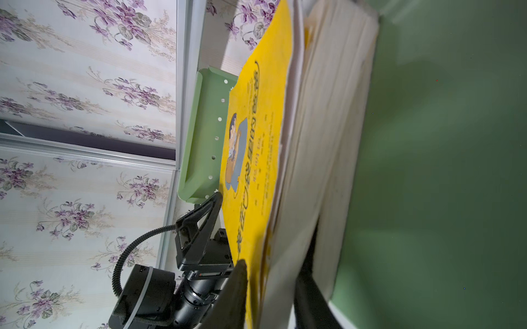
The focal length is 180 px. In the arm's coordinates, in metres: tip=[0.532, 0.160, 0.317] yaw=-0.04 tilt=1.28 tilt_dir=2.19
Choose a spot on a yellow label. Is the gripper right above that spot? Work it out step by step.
Yellow label: at (246, 226)
Going straight down, the gripper lands at: (266, 268)
Error right in the image ≈ -0.011 m
Error up in the image ≈ 0.020 m
Image right, in the arm's axes = (cos(yaw), sin(yaw)) = (cos(-0.04), sin(-0.04)) = (0.999, -0.040)
Image up, in the arm's axes = (-sin(yaw), cos(yaw)) = (0.040, 0.999)
Move = error right · image right + error up · image up = -0.011 · (0.999, -0.040) + 0.020 · (0.040, 0.999) = (-0.010, 0.020) m
Target = tip + move = (0.532, 0.160) + (-0.010, 0.020) = (0.522, 0.180) m
Length of the move = √((-0.010)² + 0.020²) = 0.022 m
Lined up (within 0.02 m)? 0.022 ≥ 0.02, so no
